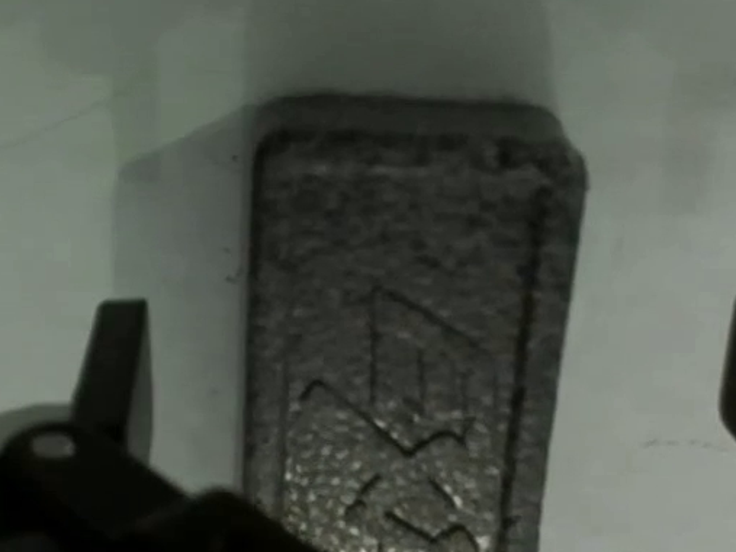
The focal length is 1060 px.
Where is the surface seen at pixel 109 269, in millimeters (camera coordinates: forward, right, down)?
(195, -48, -1)

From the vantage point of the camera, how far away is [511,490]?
17.8 centimetres

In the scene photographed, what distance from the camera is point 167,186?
0.190m

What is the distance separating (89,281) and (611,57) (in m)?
0.101

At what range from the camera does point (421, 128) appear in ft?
0.534

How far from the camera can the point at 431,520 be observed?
181 mm

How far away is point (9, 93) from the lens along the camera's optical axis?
0.604 feet

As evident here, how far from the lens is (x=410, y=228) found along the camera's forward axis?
164 millimetres

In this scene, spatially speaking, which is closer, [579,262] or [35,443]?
[35,443]

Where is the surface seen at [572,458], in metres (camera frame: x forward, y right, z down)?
(0.206, 0.038, 0.034)

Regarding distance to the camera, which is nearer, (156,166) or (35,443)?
(35,443)

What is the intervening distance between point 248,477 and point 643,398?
7.4 cm

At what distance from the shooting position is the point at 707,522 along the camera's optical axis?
21.0 centimetres

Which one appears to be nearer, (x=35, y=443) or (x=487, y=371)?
(x=35, y=443)

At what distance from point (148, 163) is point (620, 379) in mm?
94

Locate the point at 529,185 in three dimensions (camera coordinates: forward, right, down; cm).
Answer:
(16.1, 2.4, -1.4)

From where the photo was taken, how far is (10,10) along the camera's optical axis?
0.589ft

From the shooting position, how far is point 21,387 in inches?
7.98

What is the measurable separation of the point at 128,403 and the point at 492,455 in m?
0.073

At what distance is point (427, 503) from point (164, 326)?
0.058m

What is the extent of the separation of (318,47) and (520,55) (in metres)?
0.034
